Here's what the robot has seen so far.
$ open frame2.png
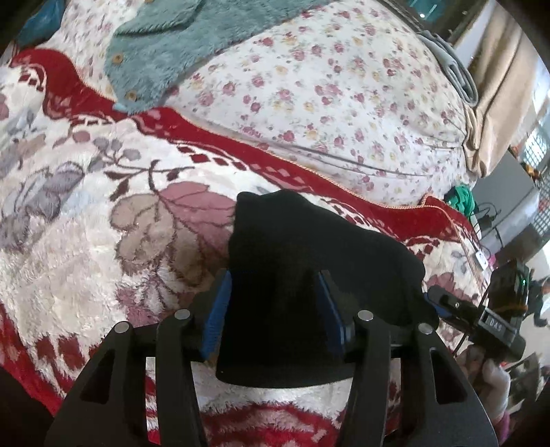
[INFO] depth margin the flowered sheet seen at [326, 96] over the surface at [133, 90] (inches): 4.0
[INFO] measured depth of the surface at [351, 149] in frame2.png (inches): 17.4
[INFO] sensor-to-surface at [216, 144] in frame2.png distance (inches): 13.3
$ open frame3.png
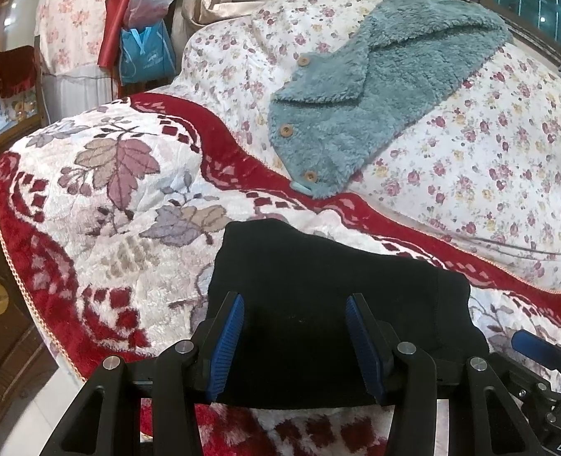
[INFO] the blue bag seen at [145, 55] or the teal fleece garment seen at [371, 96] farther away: blue bag
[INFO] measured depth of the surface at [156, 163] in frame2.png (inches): 9.0
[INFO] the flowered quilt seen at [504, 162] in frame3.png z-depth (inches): 15.0
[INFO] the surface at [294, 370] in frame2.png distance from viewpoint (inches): 4.4
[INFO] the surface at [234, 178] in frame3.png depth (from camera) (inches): 19.8
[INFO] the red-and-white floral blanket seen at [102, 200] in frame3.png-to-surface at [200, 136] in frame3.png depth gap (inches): 6.6
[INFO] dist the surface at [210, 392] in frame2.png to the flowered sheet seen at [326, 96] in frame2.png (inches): 20.7
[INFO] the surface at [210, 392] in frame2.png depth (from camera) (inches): 4.6
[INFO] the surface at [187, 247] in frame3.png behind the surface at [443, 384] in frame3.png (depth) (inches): 9.6
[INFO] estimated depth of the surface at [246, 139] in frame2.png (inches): 16.0
